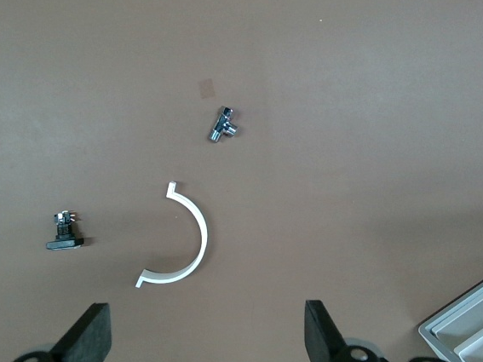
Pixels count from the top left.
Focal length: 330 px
From the viewpoint of this photo, the small metal fitting near <222, 127> is 544 millimetres away.
The up/down move of the end effector in its own frame that lines it up with the small metal fitting near <222, 127> is 122 millimetres up.
